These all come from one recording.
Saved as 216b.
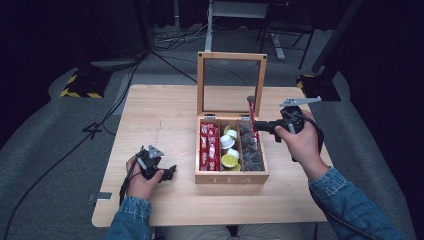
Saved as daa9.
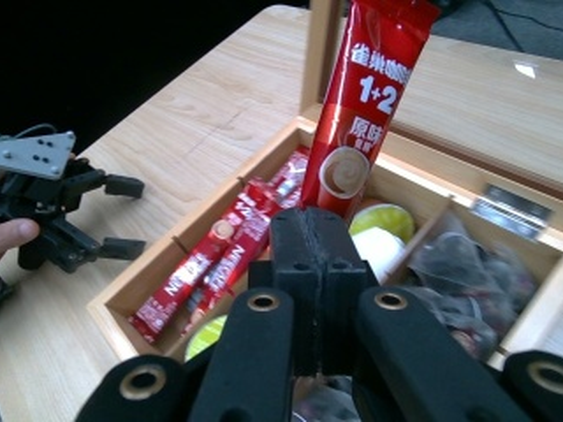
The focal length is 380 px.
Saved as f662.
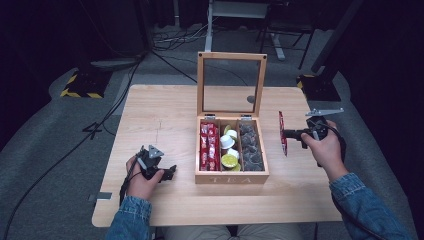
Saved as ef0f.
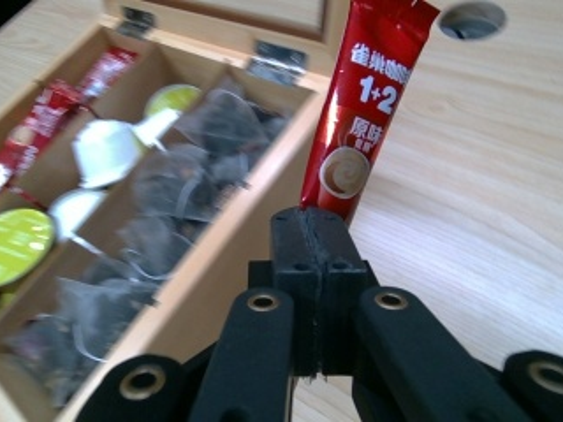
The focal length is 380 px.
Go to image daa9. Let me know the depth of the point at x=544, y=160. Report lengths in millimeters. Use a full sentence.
The range from the camera to the point at x=544, y=160 is 332 mm.

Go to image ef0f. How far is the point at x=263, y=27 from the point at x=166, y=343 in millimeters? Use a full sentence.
The real-world distance between the point at x=263, y=27 and the point at x=166, y=343 is approximately 183 mm.

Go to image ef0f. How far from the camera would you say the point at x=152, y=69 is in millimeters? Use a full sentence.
Looking through the camera, the point at x=152, y=69 is about 275 mm away.

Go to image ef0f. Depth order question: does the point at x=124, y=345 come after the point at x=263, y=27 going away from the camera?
no

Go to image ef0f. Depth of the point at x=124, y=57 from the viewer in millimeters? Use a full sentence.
The point at x=124, y=57 appears at a camera distance of 301 mm.

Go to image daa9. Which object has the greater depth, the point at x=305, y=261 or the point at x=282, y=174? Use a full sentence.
Given the point at x=305, y=261 and the point at x=282, y=174, the farther one from the lens is the point at x=282, y=174.

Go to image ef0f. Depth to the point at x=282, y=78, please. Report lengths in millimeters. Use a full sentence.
The depth of the point at x=282, y=78 is 224 mm.

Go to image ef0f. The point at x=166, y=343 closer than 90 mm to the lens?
no

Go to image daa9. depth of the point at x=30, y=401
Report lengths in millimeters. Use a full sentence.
From the lens, the point at x=30, y=401 is about 319 mm away.

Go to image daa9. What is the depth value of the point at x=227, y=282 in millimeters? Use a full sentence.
The range from the camera to the point at x=227, y=282 is 267 mm.

